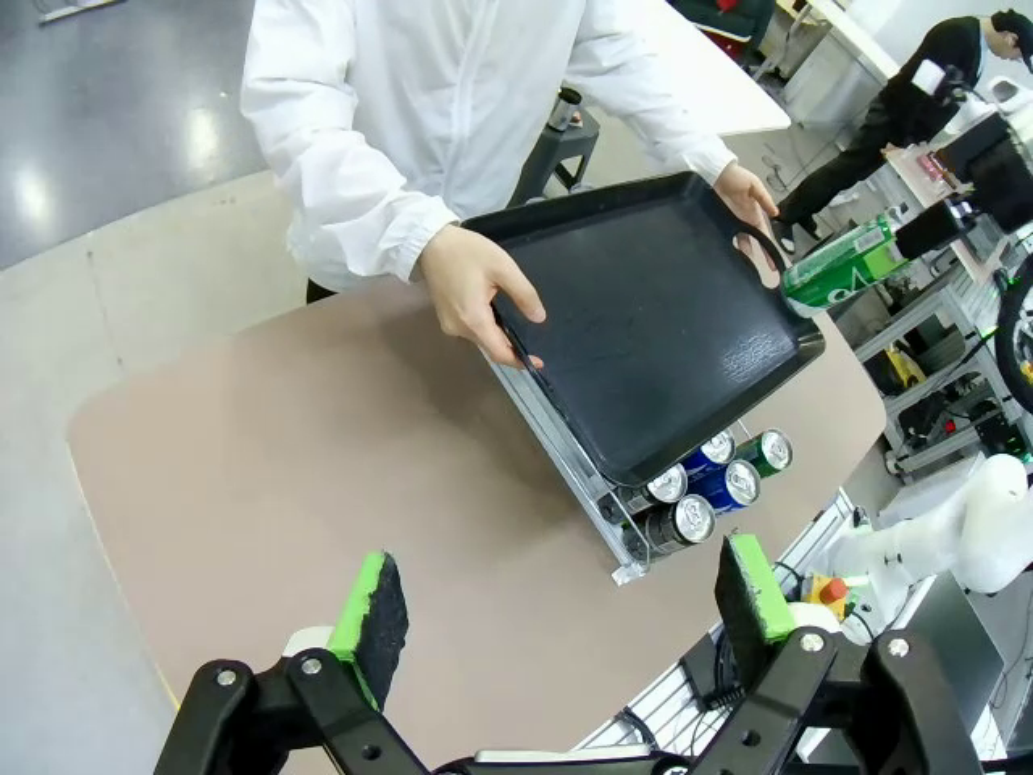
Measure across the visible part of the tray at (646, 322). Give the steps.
Physical size ~ 29.8 cm
Opposite edges: (571, 196), (730, 423)
Size in the image = sqrt((730 - 571)**2 + (423 - 196)**2) = 277 px
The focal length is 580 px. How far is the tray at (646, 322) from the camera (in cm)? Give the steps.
Depth = focal length * physical size / size in the image = 580 * 29.8 / 277 = 62.4 cm
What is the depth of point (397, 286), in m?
0.719
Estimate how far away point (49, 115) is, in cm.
155.4
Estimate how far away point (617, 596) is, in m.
0.653
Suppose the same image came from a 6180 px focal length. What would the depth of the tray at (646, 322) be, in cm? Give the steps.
Depth = focal length * physical size / size in the image = 6180 * 29.8 / 277 = 664.9 cm
